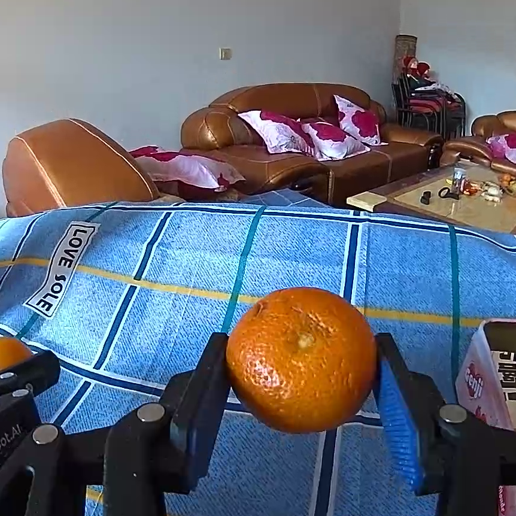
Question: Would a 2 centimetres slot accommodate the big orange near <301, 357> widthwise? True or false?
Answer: False.

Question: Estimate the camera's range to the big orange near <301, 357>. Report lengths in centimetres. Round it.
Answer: 9

